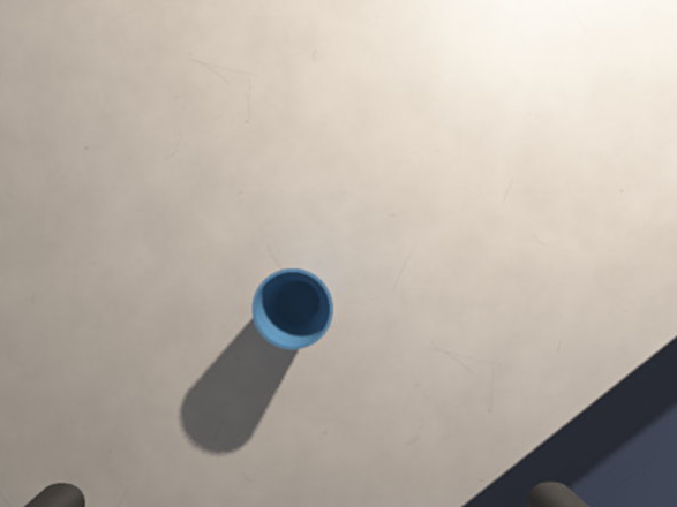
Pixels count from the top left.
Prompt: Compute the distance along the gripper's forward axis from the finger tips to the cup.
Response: 14.6 inches

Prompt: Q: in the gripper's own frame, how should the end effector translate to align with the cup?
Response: 0.6 inches to the left and 0.2 inches up

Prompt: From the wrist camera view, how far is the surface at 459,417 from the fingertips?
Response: 16.3 inches

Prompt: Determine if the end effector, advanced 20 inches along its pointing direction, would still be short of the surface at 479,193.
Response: no

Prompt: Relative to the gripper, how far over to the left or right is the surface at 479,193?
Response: 6.9 inches to the right

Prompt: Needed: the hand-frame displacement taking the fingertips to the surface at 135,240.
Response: 7.1 inches to the left, 3.0 inches up and 15.1 inches forward

